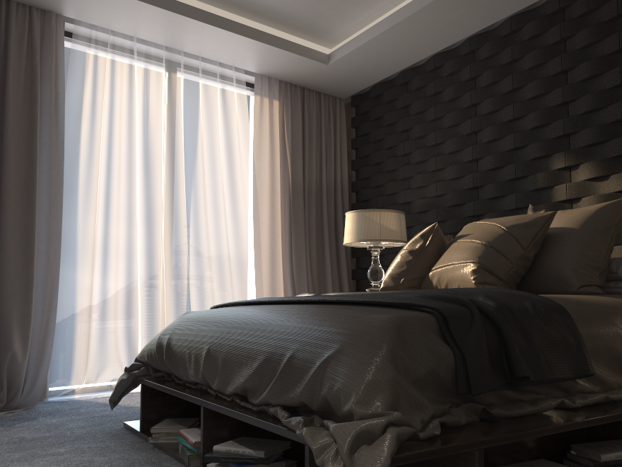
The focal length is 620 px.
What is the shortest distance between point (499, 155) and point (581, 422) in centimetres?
267

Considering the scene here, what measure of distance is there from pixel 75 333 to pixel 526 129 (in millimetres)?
3206

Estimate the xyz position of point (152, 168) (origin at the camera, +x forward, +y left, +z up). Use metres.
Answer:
(4.66, 1.12, 0.46)

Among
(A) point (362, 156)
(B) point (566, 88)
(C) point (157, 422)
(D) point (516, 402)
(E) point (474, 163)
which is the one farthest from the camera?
(A) point (362, 156)

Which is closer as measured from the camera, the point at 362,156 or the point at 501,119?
the point at 501,119

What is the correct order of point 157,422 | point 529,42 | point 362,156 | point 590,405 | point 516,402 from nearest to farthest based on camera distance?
point 516,402, point 590,405, point 157,422, point 529,42, point 362,156

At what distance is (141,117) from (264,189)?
3.57 ft

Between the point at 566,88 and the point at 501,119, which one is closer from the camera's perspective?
the point at 566,88

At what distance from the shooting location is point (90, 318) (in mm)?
4356

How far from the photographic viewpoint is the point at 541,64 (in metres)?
3.81

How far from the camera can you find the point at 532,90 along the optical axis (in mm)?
3825

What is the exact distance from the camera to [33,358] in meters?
4.00

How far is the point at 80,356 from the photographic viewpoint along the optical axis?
4.26 m

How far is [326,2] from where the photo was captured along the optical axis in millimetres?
4380

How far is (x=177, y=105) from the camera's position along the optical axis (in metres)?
4.83

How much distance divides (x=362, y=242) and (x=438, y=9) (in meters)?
1.63

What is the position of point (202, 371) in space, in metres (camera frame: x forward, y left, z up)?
(2.36, 0.39, -0.51)

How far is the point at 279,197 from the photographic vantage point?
207 inches

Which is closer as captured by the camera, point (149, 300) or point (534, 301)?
point (534, 301)

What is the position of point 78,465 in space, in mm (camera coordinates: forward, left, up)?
(2474, 865, -872)

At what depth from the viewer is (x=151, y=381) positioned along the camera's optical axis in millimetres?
2840

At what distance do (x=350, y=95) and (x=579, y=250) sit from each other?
11.3 ft

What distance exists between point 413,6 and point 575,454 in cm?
313
